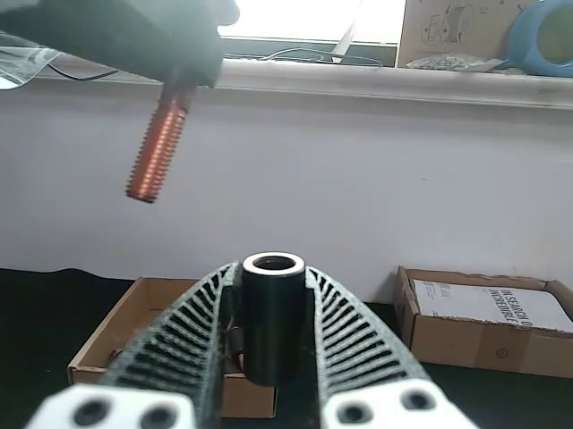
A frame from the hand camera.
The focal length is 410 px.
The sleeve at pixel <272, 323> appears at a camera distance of 12.0 cm.
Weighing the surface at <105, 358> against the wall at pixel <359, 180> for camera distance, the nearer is the surface at <105, 358>.
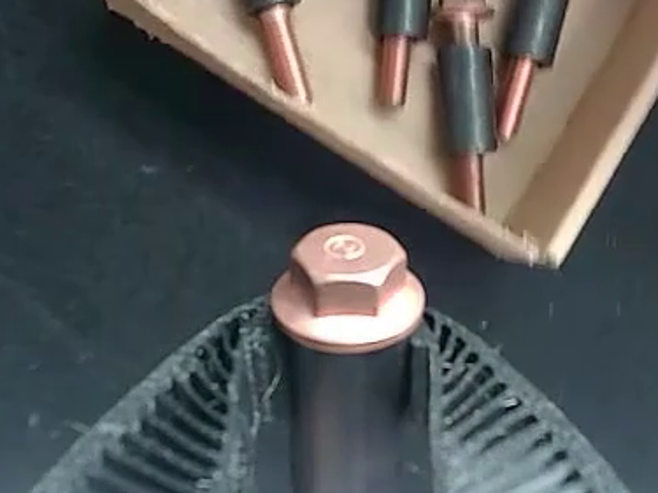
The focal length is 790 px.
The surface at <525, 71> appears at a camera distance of 27.6 cm.
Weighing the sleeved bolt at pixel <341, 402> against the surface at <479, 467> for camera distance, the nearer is the surface at <479, 467>.
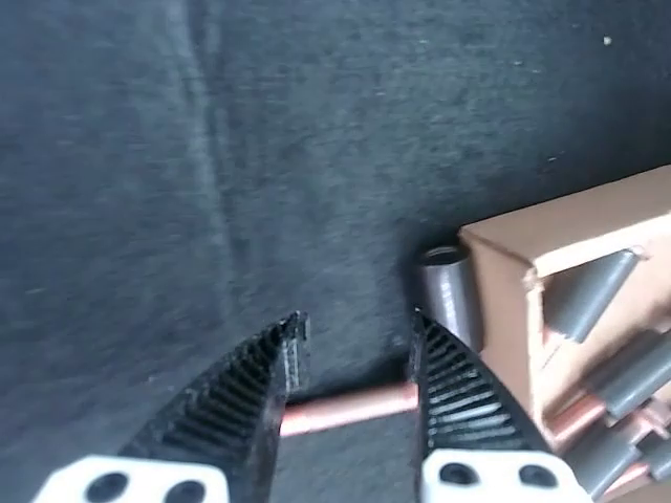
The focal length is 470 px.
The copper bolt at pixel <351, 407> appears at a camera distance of 18.4 cm.
